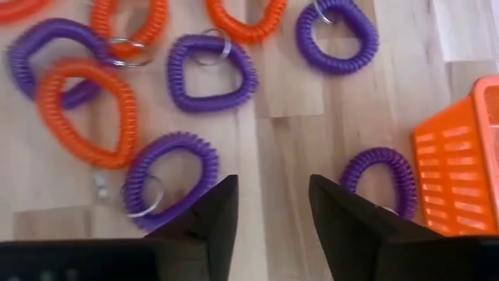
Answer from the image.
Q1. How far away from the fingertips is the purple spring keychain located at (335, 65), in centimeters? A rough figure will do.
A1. 9 cm.

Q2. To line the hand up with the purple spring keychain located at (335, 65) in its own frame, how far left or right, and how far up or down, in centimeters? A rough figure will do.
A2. 4 cm to the right / 4 cm up.

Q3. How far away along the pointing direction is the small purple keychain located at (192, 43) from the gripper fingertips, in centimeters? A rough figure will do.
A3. 6 cm.

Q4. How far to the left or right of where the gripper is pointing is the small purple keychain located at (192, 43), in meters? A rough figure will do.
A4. 0.05 m to the left.

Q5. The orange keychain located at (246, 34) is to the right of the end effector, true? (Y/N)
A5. N.

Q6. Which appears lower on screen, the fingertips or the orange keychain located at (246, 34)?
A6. The fingertips.

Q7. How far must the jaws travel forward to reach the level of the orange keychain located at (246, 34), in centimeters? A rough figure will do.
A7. 7 cm.

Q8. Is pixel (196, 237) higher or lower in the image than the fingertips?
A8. Lower.

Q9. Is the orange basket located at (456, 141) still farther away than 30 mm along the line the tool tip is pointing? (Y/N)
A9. N.

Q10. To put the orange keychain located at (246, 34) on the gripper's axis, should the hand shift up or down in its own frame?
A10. Up.

